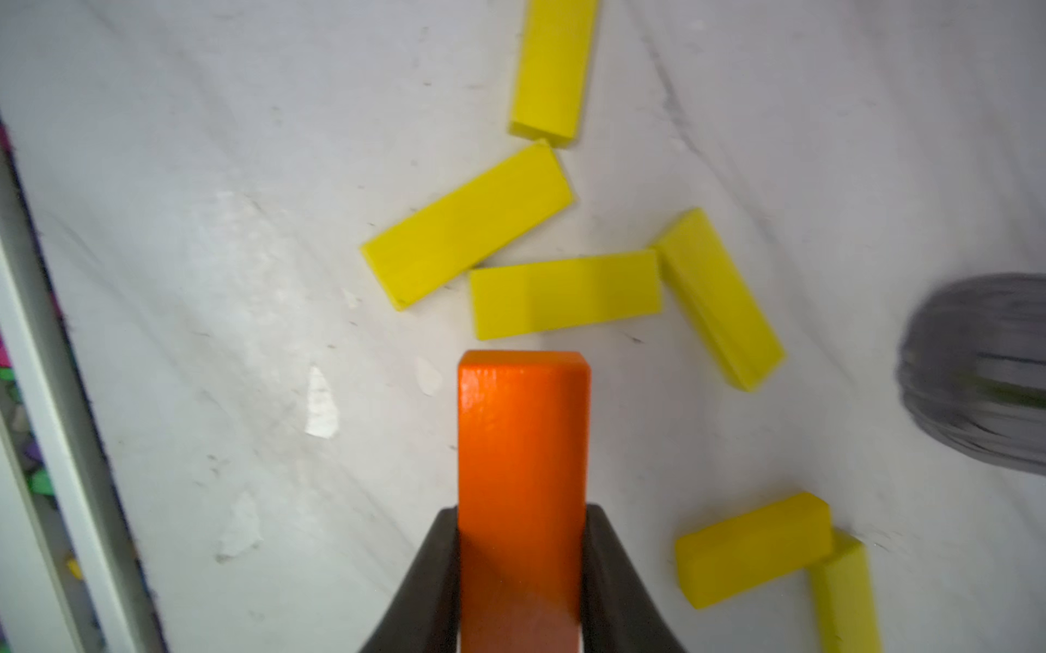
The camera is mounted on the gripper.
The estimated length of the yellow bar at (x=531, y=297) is 0.09 metres.
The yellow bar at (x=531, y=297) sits 0.16 metres from the camera.
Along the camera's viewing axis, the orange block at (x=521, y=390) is 0.08 metres out.
